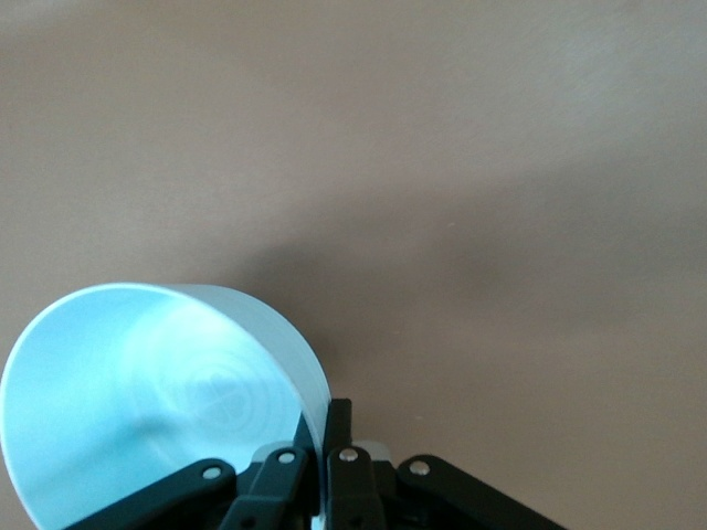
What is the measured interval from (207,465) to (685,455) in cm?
38.0

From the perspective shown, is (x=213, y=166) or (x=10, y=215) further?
(x=10, y=215)

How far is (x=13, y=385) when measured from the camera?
0.157 metres

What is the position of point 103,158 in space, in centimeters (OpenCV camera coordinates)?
(-23.2, -9.9, 38.9)

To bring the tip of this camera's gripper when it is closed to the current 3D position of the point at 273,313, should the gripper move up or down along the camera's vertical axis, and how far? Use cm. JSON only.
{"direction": "up", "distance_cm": 4.1}

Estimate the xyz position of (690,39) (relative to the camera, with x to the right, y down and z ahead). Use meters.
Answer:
(0.209, -0.143, 0.266)

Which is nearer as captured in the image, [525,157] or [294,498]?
[294,498]

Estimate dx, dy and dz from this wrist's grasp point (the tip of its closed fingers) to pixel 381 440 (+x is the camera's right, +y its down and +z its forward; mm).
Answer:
(34, 100, 228)

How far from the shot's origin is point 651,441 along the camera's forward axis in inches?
13.13

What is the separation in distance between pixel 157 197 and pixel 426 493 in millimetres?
366

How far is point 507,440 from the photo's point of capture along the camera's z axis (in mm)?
363

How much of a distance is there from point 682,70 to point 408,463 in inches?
12.09

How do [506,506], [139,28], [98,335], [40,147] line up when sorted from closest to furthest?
[506,506]
[98,335]
[139,28]
[40,147]

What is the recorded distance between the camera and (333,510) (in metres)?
0.089

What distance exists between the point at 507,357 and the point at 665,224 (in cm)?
14.7

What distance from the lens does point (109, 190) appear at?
39.6 cm

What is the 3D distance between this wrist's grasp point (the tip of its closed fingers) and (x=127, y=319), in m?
0.101

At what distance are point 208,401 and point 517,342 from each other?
0.240 m

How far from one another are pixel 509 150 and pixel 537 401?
0.202 m

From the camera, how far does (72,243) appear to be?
16.57 inches

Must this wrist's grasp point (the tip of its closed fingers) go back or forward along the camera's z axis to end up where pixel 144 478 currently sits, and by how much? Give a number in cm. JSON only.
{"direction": "forward", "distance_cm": 2.6}

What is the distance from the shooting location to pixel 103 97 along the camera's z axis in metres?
0.374

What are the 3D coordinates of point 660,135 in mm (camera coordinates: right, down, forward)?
(202, -88, 282)

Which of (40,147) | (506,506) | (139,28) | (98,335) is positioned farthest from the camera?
(40,147)

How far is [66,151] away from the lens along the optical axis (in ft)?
1.299

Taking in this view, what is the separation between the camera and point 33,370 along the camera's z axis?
0.161 meters

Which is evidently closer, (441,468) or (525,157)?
(441,468)
